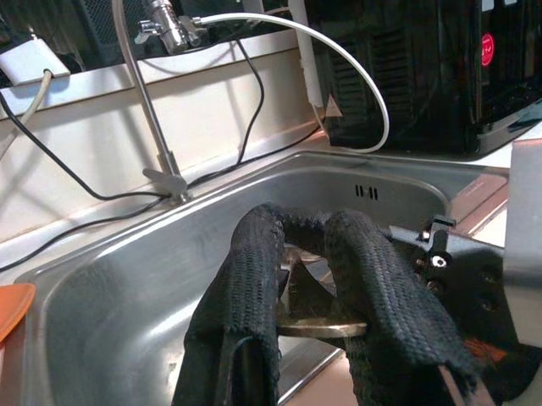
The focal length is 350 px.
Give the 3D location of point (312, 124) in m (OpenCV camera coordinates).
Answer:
(0.092, -0.182, 0.797)

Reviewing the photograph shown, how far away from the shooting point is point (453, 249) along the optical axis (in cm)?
13.6

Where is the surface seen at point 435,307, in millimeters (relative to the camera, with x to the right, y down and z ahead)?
(30, 19, 62)

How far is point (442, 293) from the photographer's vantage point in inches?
5.27

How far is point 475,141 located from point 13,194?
0.667 meters

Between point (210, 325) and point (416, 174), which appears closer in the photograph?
point (210, 325)

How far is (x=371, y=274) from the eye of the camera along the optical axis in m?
0.068

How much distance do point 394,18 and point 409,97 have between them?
0.367ft

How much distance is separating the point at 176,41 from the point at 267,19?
0.122 m

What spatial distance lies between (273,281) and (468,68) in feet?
1.585

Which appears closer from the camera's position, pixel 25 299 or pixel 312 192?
pixel 25 299

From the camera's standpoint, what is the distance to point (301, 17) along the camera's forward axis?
59.9 cm

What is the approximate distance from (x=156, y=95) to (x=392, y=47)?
38.9 centimetres

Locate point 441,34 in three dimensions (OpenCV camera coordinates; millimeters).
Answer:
(216, -217, 435)

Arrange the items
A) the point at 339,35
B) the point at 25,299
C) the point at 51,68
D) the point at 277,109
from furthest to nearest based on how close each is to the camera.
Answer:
the point at 277,109, the point at 339,35, the point at 51,68, the point at 25,299

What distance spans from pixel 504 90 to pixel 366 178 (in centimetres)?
23.1

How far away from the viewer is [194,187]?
643 millimetres

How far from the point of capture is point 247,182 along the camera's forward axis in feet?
2.025

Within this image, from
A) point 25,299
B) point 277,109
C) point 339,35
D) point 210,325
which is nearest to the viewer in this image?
point 210,325

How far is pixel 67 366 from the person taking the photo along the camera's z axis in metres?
0.336

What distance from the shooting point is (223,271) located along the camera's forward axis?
7.2 cm

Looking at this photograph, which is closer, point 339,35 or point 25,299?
point 25,299

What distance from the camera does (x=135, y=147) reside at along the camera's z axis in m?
0.588
